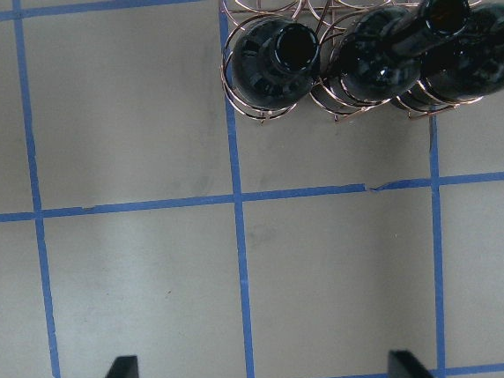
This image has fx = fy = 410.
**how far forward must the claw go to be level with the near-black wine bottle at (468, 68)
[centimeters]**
17.5 cm

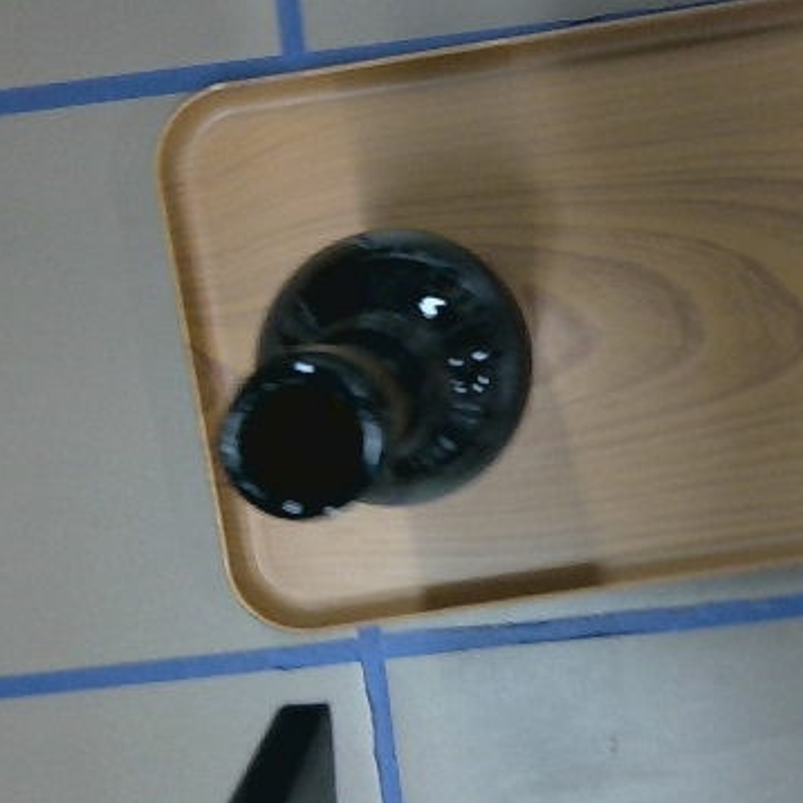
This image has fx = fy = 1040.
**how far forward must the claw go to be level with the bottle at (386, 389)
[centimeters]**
9.3 cm

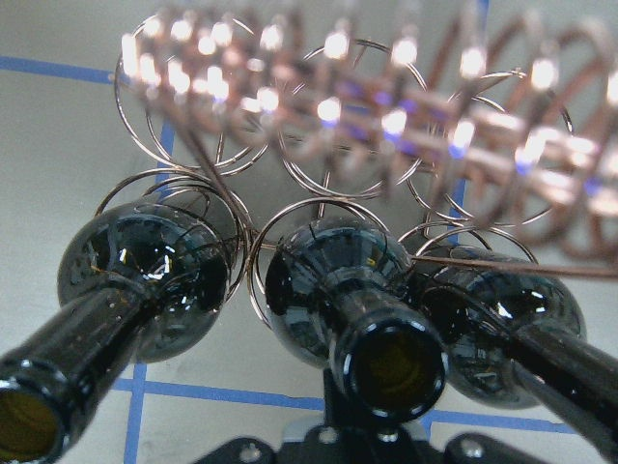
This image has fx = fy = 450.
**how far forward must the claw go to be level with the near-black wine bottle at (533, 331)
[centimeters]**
1.9 cm

